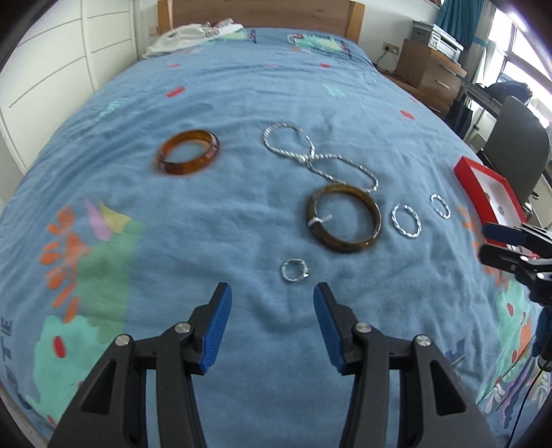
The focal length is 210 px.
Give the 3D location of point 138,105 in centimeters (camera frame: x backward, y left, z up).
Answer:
(-30.2, 26.8, 25.2)

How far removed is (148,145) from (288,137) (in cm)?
18.5

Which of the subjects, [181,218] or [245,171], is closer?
[181,218]

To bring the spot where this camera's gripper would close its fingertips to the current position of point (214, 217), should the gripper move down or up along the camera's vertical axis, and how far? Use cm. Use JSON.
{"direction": "up", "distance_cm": 4.7}

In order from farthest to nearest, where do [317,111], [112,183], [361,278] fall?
[317,111]
[112,183]
[361,278]

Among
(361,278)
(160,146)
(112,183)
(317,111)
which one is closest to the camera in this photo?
(361,278)

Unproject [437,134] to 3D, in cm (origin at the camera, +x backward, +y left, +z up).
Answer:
(-35.9, -40.0, 23.8)

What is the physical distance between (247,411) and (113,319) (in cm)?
12.8

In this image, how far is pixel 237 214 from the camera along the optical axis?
186 mm

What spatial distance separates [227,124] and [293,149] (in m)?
0.100

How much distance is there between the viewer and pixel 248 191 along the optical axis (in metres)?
0.200

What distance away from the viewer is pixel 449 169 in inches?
10.90

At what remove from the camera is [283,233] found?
18.2 centimetres

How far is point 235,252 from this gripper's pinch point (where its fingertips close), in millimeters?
53

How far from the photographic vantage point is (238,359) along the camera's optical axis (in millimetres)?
129

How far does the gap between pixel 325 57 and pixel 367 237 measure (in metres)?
1.026

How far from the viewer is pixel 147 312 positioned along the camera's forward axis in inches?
5.37

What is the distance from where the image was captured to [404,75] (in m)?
1.177

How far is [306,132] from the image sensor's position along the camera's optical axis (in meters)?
0.259

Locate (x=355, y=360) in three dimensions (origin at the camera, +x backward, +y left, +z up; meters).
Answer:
(-0.062, -0.029, -0.046)

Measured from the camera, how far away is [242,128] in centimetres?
25.4

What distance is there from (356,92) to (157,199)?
1.708 ft

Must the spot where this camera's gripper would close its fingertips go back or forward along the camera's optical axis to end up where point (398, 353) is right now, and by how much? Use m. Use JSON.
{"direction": "back", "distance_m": 0.068}

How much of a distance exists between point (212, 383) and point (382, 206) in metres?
0.224

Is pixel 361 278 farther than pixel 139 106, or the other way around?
pixel 139 106

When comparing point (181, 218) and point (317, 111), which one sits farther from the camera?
point (317, 111)

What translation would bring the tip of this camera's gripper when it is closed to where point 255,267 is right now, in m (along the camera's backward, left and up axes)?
(-0.035, 0.014, 0.007)
